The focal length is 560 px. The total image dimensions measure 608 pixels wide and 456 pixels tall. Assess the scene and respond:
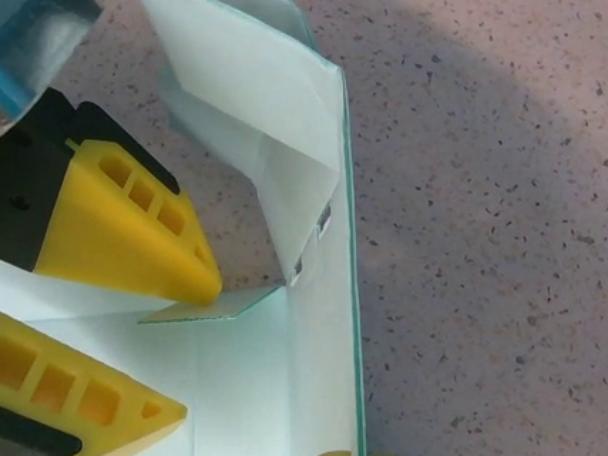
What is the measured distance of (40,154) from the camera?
163 mm

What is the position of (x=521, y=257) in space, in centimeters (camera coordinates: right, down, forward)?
(9.3, 1.2, 23.1)

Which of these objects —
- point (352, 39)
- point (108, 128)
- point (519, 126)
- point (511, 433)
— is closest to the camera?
point (108, 128)

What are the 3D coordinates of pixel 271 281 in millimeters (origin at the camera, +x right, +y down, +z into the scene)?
(-13, 23, 237)

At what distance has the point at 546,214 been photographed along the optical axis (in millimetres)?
237

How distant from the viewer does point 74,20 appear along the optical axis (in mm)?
108

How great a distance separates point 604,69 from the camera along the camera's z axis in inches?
10.15

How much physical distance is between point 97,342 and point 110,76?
0.412 feet

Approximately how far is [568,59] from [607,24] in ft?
0.094

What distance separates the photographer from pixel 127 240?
0.592ft

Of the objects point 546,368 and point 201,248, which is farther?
point 546,368

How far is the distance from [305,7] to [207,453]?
20.9 cm

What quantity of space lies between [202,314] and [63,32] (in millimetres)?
125

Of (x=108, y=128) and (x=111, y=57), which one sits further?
(x=111, y=57)

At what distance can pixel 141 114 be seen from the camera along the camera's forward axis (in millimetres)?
268

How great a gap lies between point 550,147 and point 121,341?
204 mm

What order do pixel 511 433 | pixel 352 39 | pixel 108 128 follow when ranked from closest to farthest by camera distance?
pixel 108 128
pixel 511 433
pixel 352 39

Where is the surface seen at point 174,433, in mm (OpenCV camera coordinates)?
(-51, 81, 218)

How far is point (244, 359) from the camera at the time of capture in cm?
22.5

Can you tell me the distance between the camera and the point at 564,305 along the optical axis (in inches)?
8.77

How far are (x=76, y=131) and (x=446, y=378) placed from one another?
0.520 feet

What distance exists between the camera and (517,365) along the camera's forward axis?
217mm
